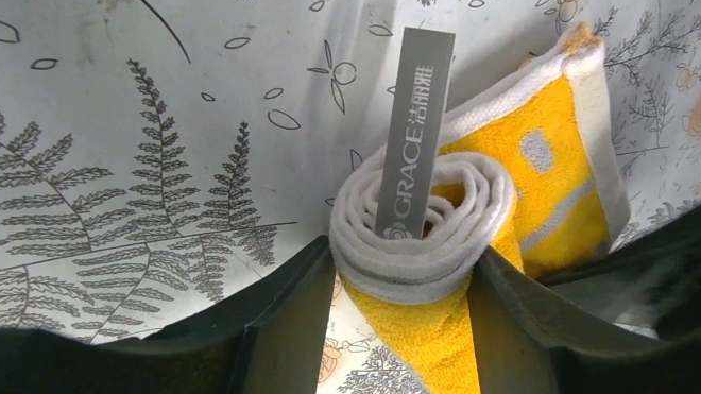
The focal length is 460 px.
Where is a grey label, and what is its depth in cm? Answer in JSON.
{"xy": [413, 134], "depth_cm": 11.9}
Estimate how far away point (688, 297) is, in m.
0.198
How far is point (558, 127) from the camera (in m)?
0.153
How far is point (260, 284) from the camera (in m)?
0.101
